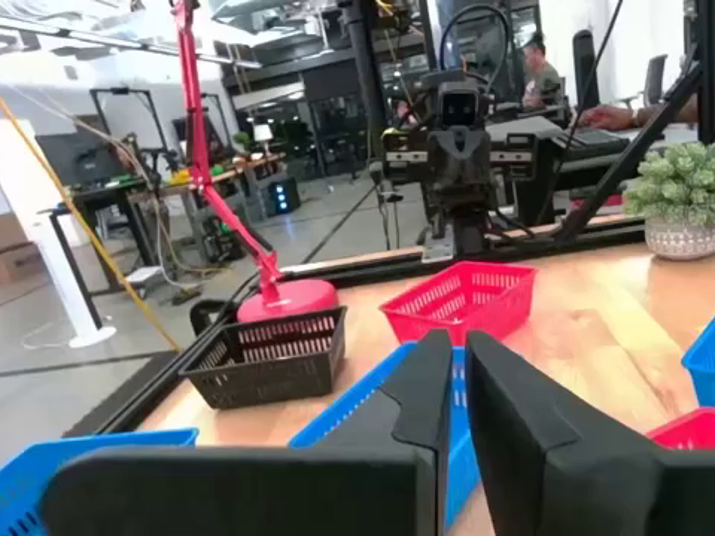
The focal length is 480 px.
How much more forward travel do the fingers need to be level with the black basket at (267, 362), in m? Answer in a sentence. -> The forward distance from the fingertips along the approach axis to the black basket at (267, 362) is 0.306 m.
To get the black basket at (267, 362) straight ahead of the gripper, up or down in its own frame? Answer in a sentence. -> To aim directly at the black basket at (267, 362), the end effector must shift, in its own frame, down.
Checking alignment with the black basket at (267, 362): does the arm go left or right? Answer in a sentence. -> The side of the gripper that the black basket at (267, 362) is on is the left.
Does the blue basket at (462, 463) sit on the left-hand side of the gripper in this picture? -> No.
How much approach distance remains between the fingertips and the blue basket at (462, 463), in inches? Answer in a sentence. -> Measured along the approach axis, the fingertips are short of the blue basket at (462, 463) by 5.9 in.
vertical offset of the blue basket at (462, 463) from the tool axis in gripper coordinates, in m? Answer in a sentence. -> For the arm to point straight at the blue basket at (462, 463), its up/down shift in the end effector's frame is 0.164 m down.
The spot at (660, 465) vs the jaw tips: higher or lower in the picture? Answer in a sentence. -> The spot at (660, 465) is lower in the picture.
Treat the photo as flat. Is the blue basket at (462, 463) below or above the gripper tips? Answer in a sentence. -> The blue basket at (462, 463) appears below the gripper tips in the photo.
